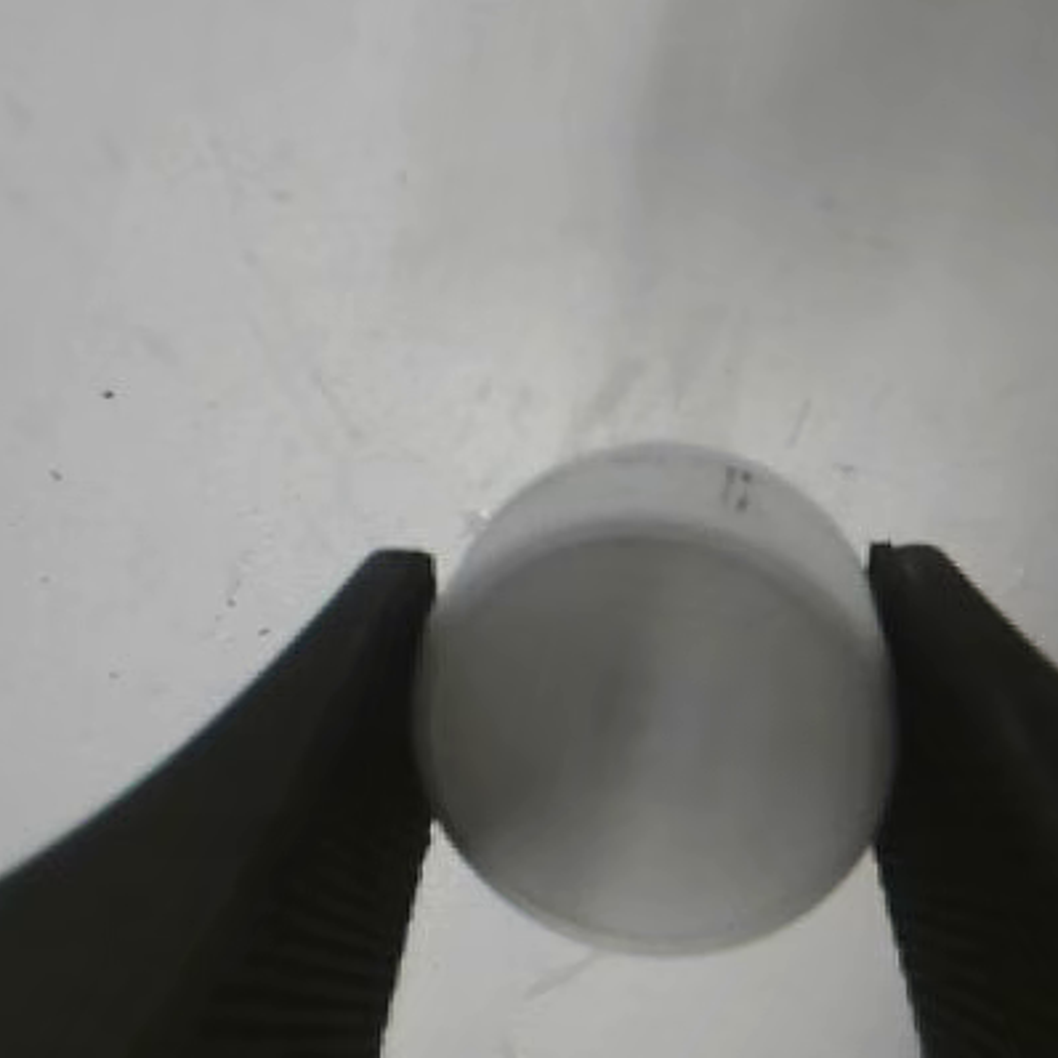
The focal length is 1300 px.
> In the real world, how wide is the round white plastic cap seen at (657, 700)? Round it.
4 centimetres
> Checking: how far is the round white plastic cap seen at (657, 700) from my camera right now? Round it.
10 centimetres
